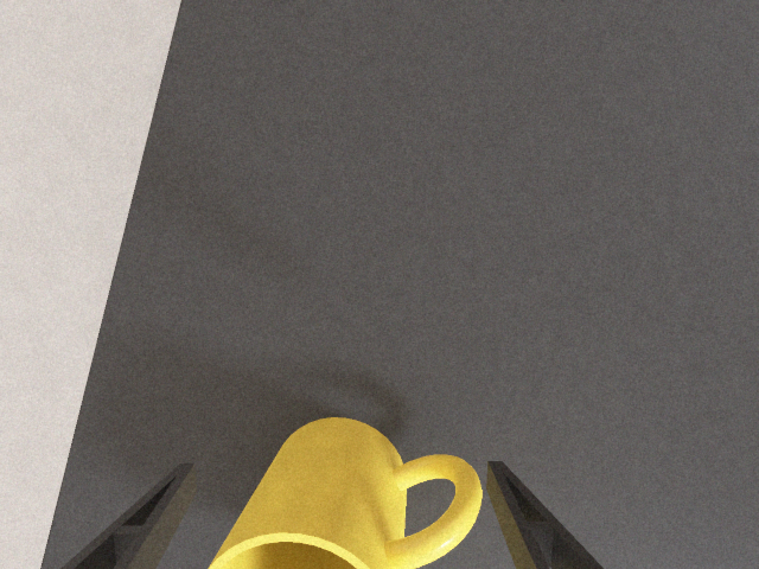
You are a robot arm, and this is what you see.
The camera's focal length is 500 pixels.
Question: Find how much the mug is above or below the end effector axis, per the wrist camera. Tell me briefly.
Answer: 2.7 centimeters down in the tool frame.

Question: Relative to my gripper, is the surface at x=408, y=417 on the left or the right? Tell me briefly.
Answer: Right, no doubt.

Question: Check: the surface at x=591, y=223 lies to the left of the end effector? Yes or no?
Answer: No.

